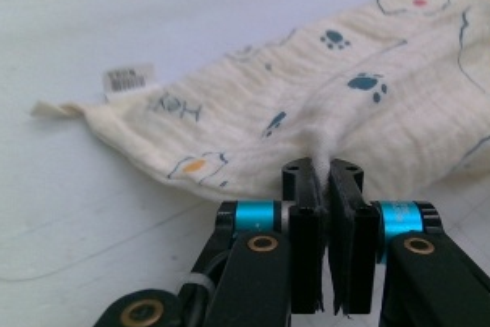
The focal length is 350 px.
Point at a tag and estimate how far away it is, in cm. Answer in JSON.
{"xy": [128, 80], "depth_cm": 21.5}
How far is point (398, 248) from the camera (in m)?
0.071
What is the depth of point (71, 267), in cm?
14.3
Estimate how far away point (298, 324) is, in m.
0.145
